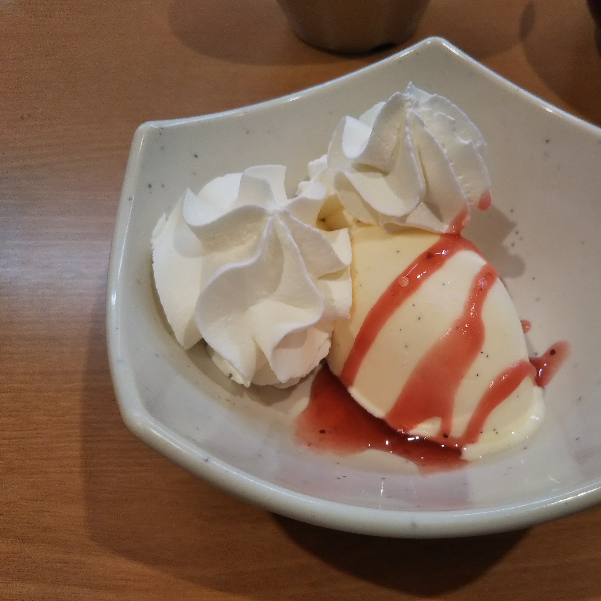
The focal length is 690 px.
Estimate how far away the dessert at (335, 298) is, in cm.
15.6
